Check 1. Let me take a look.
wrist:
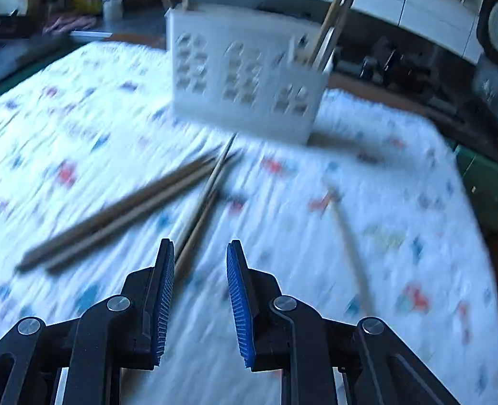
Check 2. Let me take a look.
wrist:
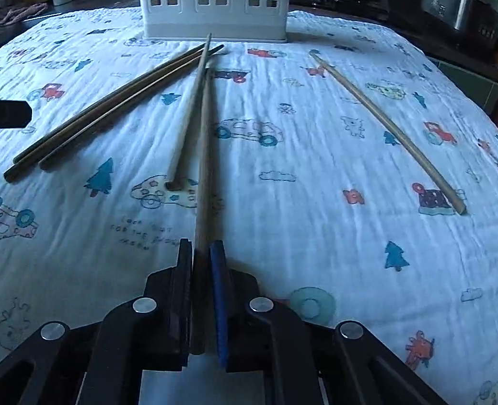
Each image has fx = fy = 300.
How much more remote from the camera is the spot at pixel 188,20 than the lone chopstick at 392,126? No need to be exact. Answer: The difference in camera distance, the spot at pixel 188,20 minus the lone chopstick at 392,126, is 87 mm.
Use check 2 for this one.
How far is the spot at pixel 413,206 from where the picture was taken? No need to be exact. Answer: The camera sees the spot at pixel 413,206 at a depth of 172 mm.
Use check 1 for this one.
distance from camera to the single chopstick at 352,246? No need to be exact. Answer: The depth of the single chopstick at 352,246 is 274 mm.
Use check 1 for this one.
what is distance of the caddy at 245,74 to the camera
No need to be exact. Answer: The estimated depth of the caddy at 245,74 from the camera is 311 mm.
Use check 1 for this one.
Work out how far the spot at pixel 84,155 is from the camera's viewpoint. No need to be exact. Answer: From where the picture was taken, the spot at pixel 84,155 is about 293 mm away.
